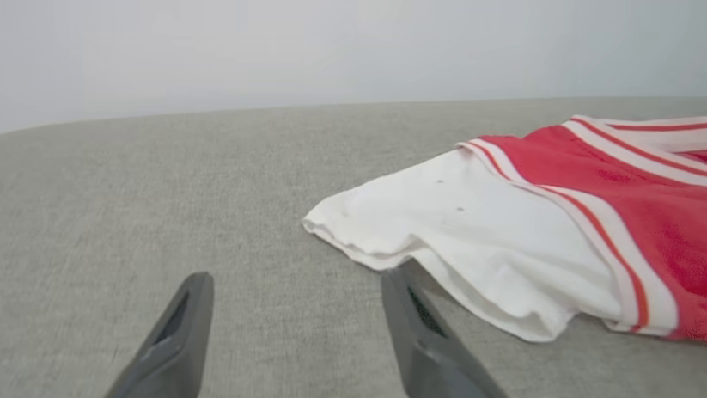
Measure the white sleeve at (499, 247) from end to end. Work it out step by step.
True span ~ 13.4 cm
Endpoints: (364, 184), (618, 302)
Apparent span = sqrt((618 - 364)**2 + (302 - 184)**2) = 280 px
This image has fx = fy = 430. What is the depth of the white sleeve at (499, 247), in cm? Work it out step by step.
Distance = focal length * true span / apparent span = 430 * 13.4 / 280 = 20.6 cm
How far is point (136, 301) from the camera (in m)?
0.21
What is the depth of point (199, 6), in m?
0.44
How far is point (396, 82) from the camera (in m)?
0.52
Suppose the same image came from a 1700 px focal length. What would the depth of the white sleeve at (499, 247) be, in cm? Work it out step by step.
Distance = focal length * true span / apparent span = 1700 * 13.4 / 280 = 81.4 cm
